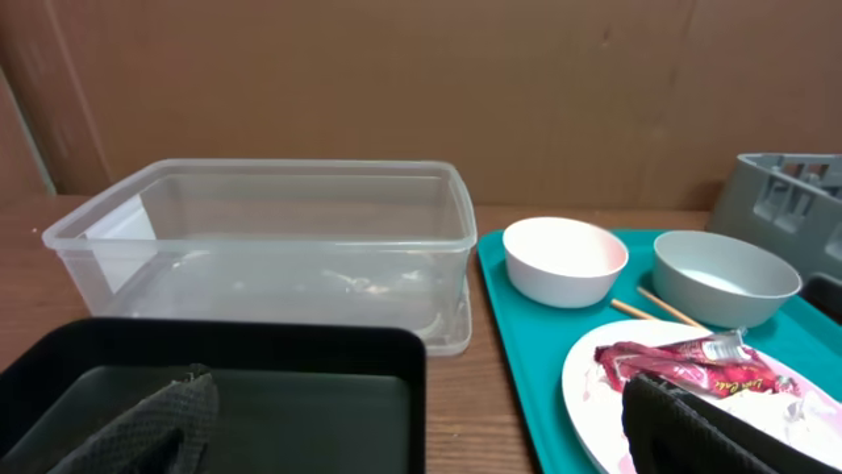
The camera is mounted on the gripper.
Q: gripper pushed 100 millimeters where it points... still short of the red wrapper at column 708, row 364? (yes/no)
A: Yes.
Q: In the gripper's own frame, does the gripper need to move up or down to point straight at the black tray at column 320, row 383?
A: To aim directly at the black tray at column 320, row 383, the end effector must shift, in its own frame, down.
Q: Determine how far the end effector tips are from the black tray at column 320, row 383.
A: It measures 25 centimeters.
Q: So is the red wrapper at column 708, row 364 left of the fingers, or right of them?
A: Easy: right.
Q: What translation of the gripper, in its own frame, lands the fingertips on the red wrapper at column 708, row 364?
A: It's 20 centimeters right, 13 centimeters down and 15 centimeters forward in the gripper's frame.
